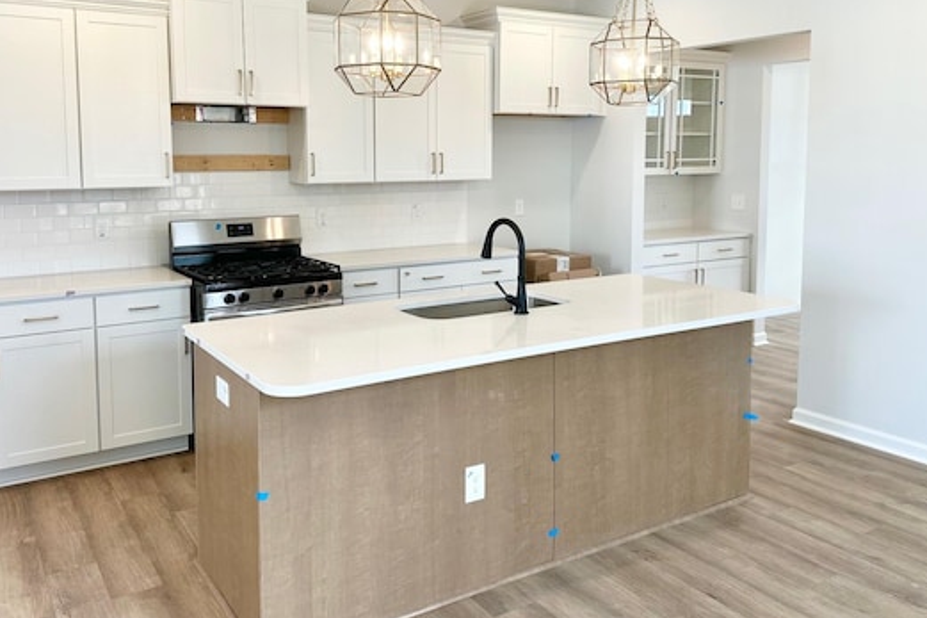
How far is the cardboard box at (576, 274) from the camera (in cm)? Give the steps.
Opposite edges: (548, 277), (599, 271)
True size ~ 34.8 cm
Size in pixels = sqrt((599 - 548)**2 + (277 - 271)**2) = 51 px
Focal length ~ 790 px
Depth = focal length * true size / size in pixels = 790 * 34.8 / 51 = 539.1 cm
